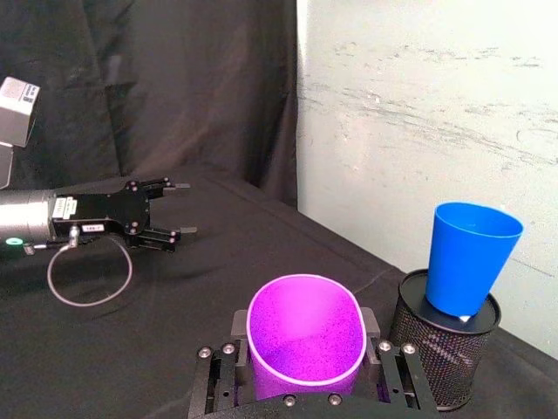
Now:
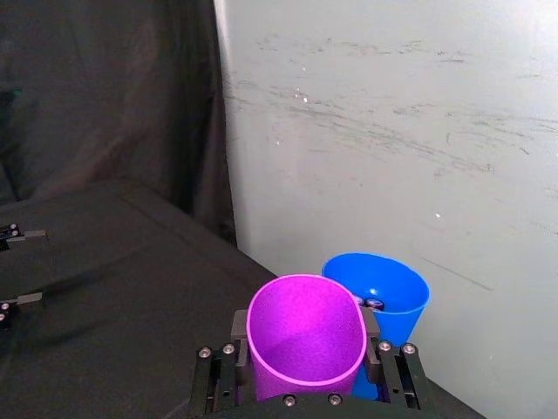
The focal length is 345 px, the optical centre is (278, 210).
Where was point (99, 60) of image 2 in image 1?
[199, 59]
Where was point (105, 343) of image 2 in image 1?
[224, 280]
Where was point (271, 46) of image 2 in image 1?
[348, 52]
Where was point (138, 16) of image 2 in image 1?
[234, 22]
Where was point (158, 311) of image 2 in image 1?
[262, 262]
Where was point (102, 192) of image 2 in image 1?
[191, 173]
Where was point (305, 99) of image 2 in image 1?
[377, 100]
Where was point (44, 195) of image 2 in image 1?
[142, 173]
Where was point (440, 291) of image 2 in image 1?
[500, 278]
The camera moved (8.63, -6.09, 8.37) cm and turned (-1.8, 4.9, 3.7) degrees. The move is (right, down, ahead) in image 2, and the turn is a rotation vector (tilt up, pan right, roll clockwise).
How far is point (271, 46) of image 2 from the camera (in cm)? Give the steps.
In image 1: (348, 52)
Lens distortion: small
With the camera's turn undone = (348, 52) rotated by (1.8, -4.9, -3.7) degrees = (308, 37)
Disparity in x = 308 - 271 = 37 px
Pixels from centre = 308 - 278 = 30 px
Depth = (focal length * move right - pixels from centre * move ahead) / disparity = (345 * 8.63 - 30 * 8.37) / 37 = (2977.35 - 251.1) / 37 = 2726.25 / 37 = 73.7 cm
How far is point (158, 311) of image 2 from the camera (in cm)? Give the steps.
In image 1: (262, 262)
Lens distortion: small
With the camera's turn undone = (262, 262) rotated by (1.8, -4.9, -3.7) degrees = (235, 253)
Disparity in x = 235 - 158 = 77 px
Pixels from centre = 235 - 278 = -43 px
Depth = (focal length * move right - pixels from centre * move ahead) / disparity = (345 * 8.63 - (-43) * 8.37) / 77 = (2977.35 - (-359.91)) / 77 = 3337.26 / 77 = 43.3 cm
